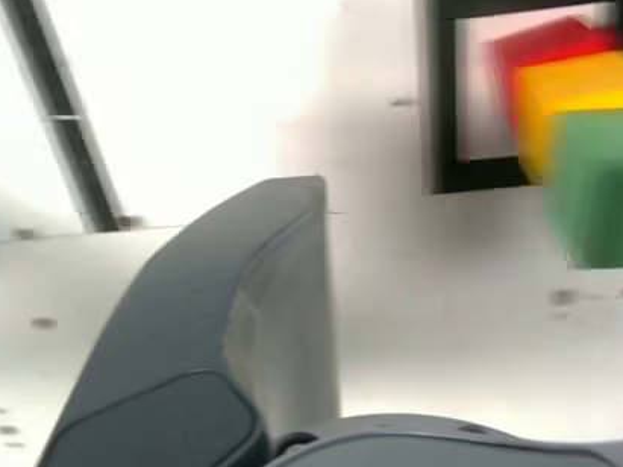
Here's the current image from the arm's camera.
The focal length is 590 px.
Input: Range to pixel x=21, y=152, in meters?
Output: The depth is 0.310 meters.
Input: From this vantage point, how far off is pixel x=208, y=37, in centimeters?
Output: Approximately 27.3 centimeters.
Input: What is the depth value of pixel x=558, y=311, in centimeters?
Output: Roughly 34.7 centimeters.
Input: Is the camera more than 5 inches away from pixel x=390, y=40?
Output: Yep.
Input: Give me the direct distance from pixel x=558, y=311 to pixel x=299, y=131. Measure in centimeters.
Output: My estimate is 18.8 centimeters.
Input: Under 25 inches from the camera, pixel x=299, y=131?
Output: Yep.
